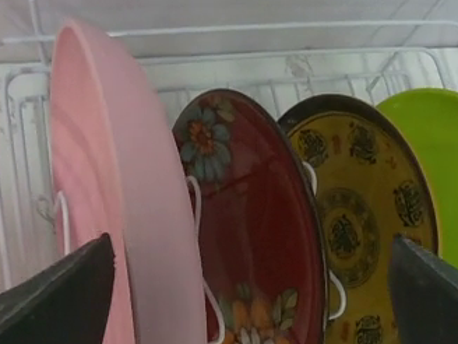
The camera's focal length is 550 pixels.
Input: Suppose a half-photo thumbnail must exclude the part of the pink plate at column 116, row 167. Which half, left or right, should it show?
Output: Right
Input: Suppose the pink plate at column 116, row 167 gets flicked horizontally so it crosses the whole picture before leaving. Does it go right or left?
Output: Right
